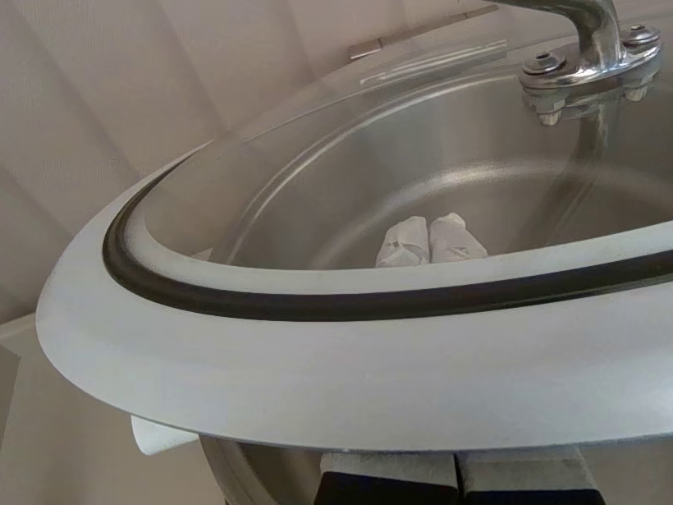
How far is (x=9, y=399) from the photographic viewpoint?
0.44m

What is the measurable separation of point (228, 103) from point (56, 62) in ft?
0.37

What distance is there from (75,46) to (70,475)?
285 mm

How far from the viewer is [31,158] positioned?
409 mm

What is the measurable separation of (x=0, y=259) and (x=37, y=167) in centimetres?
9.3

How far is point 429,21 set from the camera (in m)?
0.40

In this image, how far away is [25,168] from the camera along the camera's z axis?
41.1 centimetres

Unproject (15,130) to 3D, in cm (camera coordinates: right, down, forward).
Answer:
(-21.9, -8.3, 39.2)

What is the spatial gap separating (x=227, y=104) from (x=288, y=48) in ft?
0.20

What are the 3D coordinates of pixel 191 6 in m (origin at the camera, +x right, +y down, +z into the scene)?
(-0.095, -0.163, 0.373)

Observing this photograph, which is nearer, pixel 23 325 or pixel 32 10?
pixel 32 10

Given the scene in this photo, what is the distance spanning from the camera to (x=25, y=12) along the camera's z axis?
349 mm

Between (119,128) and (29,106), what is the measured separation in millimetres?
56

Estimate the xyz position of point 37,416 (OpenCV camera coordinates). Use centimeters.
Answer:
(-22.3, 12.4, 41.7)

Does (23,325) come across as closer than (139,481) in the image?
No

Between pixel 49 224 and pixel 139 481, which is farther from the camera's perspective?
pixel 49 224

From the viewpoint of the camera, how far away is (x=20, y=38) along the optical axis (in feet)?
1.17

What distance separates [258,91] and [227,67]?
0.03 meters

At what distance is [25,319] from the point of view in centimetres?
47.6

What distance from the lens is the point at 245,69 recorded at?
40.7cm

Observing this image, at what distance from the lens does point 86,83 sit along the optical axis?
0.39 meters
